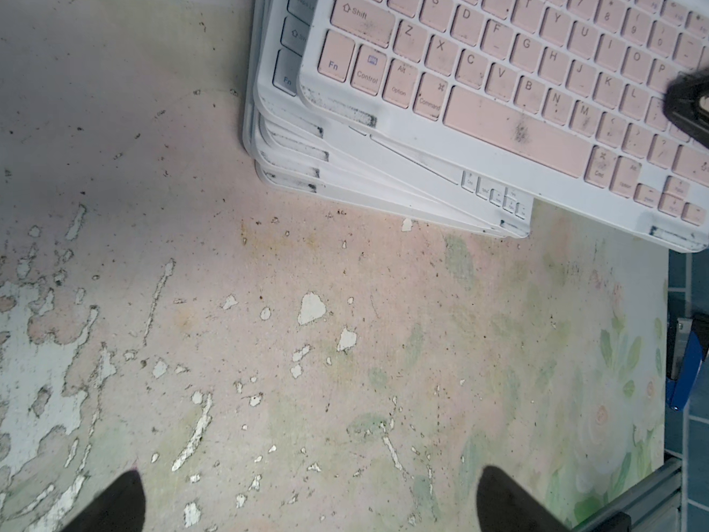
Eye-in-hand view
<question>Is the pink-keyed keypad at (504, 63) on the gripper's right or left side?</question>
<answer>right</answer>
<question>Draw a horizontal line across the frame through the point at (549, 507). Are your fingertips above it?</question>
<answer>yes</answer>
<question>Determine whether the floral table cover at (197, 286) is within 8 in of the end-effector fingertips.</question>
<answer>yes</answer>
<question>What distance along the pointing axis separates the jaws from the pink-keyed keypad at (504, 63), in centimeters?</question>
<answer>13.7</answer>
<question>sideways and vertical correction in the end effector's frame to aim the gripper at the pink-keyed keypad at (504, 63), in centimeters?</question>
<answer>right by 9.4 and up by 8.9</answer>
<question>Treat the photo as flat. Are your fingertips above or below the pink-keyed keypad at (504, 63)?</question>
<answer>below</answer>
